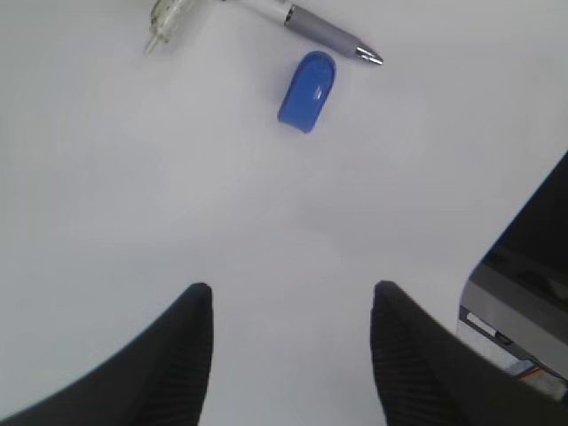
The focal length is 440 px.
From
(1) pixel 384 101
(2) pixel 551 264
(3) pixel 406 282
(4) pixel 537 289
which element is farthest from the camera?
(4) pixel 537 289

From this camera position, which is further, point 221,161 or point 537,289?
point 537,289

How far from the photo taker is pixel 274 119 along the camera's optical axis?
0.248m

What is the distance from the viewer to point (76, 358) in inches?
11.12

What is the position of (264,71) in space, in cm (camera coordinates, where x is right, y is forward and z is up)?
(-1.1, 24.3, 7.1)

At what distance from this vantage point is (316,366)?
277mm

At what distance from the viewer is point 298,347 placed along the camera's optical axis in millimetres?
275

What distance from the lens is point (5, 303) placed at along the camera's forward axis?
27.6cm

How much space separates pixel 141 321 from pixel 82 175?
9.7 cm

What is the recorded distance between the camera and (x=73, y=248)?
26.7 centimetres

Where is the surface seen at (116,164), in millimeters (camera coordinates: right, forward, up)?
(-98, 256, 20)

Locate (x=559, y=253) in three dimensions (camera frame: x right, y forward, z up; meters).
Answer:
(0.326, 0.522, -0.065)

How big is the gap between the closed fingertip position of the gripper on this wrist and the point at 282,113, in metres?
0.124

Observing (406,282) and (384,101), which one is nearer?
(384,101)

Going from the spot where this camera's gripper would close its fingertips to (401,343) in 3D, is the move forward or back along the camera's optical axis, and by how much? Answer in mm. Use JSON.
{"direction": "back", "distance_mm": 25}

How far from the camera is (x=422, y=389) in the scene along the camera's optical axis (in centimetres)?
8.4

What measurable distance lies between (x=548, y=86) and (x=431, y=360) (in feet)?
0.711

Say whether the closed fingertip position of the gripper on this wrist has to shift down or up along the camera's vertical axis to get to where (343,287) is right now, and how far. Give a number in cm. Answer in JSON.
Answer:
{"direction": "down", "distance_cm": 2.3}

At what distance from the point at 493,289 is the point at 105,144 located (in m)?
0.601

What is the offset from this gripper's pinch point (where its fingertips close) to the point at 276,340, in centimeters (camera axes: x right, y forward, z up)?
(-0.7, 15.4, -5.7)

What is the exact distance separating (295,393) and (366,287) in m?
0.084

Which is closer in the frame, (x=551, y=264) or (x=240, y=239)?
(x=240, y=239)

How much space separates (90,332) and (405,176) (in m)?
0.217

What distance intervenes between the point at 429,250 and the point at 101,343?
212 mm

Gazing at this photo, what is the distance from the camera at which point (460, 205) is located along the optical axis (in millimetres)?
254

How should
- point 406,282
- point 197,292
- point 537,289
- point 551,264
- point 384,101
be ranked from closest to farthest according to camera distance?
point 197,292
point 384,101
point 406,282
point 551,264
point 537,289

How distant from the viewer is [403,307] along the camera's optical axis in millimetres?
101
